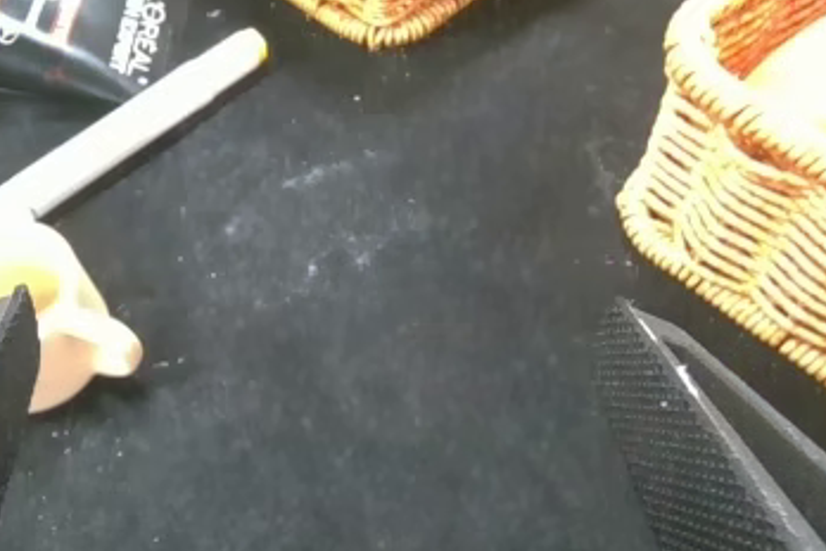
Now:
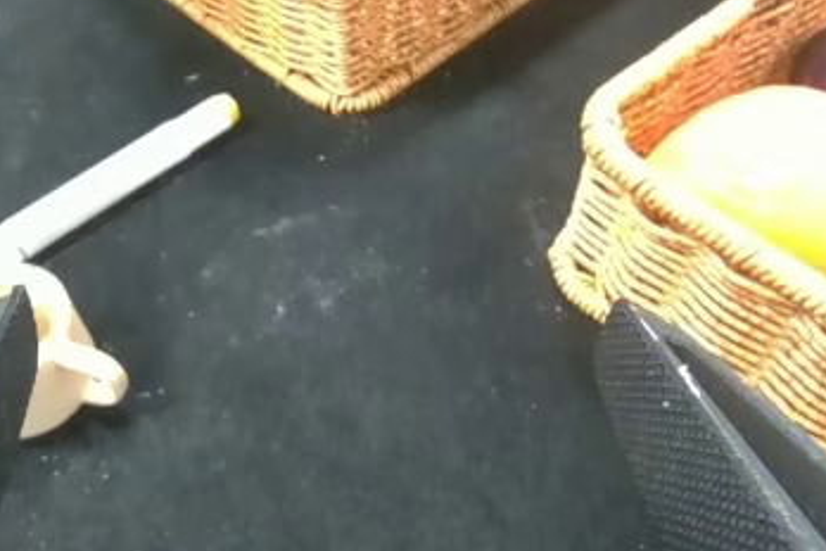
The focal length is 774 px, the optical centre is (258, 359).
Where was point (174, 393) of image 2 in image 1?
[194, 362]
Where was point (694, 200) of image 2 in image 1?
[807, 130]
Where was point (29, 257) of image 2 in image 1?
[40, 217]
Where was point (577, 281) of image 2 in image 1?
[652, 231]
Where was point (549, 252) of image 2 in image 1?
[618, 199]
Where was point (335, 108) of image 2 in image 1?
[372, 41]
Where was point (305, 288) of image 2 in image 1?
[338, 244]
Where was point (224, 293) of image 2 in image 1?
[249, 250]
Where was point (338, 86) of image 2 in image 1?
[375, 16]
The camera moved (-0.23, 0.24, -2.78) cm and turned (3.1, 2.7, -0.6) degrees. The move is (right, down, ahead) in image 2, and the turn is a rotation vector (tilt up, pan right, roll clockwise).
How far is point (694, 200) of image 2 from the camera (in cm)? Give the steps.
Match in image 1: (807, 130)
Lens distortion: small
Corrected for the turn = (807, 130) rotated by (-3.1, -2.7, 0.6) degrees = (749, 186)
Disparity in x = 749 - 694 = 55 px
Pixels from centre = 749 - 258 = 491 px
Depth = (focal length × move right - pixels from centre × move ahead) / disparity = (774 × (-0.23) - 491 × (-2.78)) / 55 = (-178.02 - (-1364.98)) / 55 = 1186.96 / 55 = 21.6 cm
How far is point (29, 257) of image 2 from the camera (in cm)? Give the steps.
Match in image 1: (40, 217)
Lens distortion: small
Corrected for the turn = (40, 217) rotated by (-3.1, -2.7, 0.6) degrees = (3, 256)
Disparity in x = 3 - 29 = -26 px
Pixels from centre = 3 - 258 = -255 px
Depth = (focal length × move right - pixels from centre × move ahead) / disparity = (774 × (-0.23) - (-255) × (-2.78)) / (-26) = (-178.02 - 708.9) / (-26) = -886.92 / (-26) = 34.1 cm
